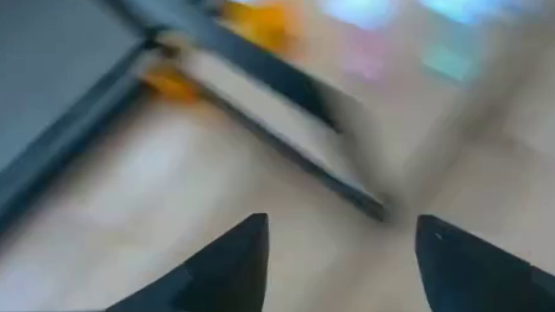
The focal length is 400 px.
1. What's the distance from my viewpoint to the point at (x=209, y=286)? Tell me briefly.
Close to 66 millimetres.
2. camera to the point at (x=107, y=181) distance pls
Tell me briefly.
Roughly 349 millimetres from the viewpoint.
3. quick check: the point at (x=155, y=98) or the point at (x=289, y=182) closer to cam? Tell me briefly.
The point at (x=289, y=182) is the nearer one.
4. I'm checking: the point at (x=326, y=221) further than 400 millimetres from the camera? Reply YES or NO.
NO.
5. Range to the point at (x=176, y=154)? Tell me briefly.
I'd estimate 344 millimetres.
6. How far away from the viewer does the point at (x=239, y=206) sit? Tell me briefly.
306 millimetres.
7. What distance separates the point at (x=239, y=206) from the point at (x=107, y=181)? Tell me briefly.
approx 124 millimetres
